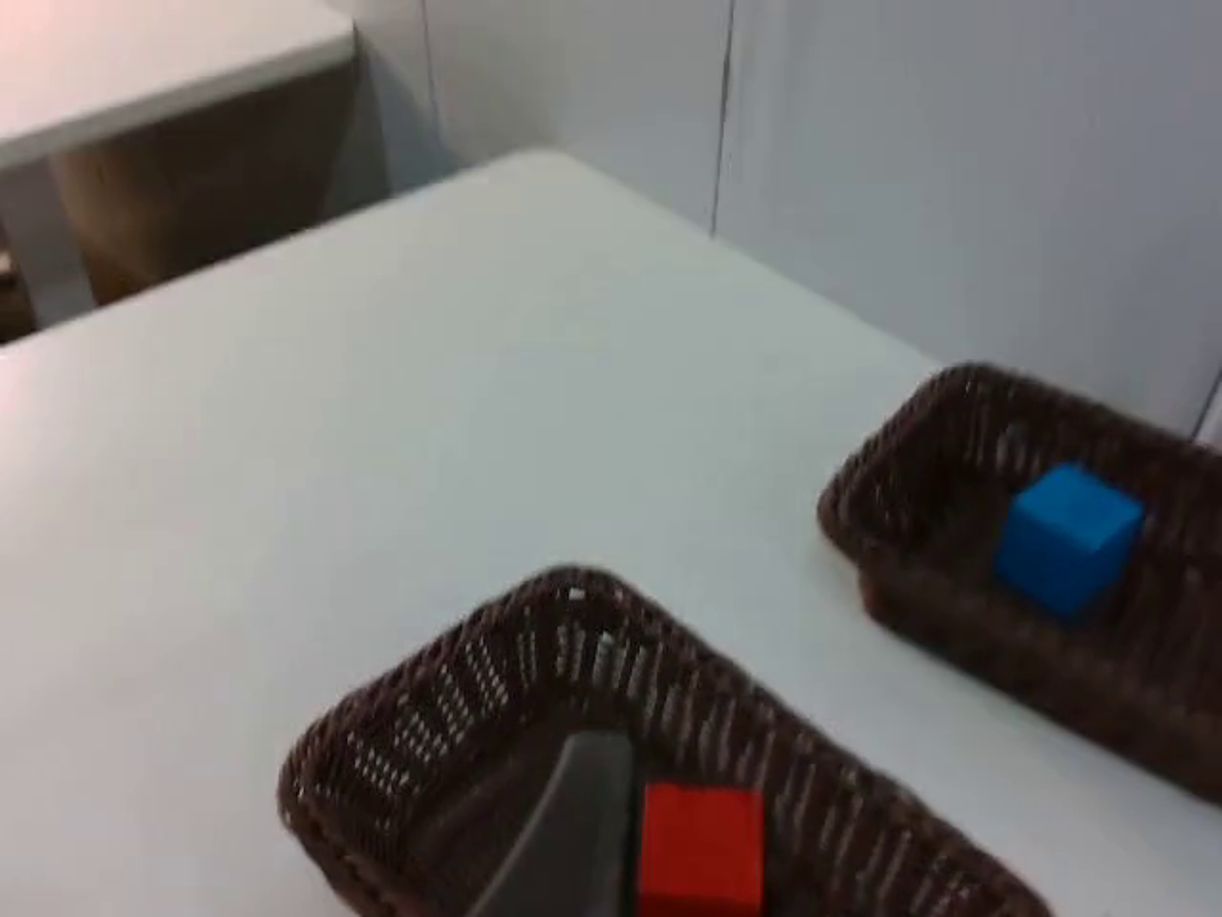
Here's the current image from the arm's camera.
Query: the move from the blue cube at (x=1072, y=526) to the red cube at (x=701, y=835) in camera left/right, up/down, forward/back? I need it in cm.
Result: left 19.9 / down 12.1 / back 12.6
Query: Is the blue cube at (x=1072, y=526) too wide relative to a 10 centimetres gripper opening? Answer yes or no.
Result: no
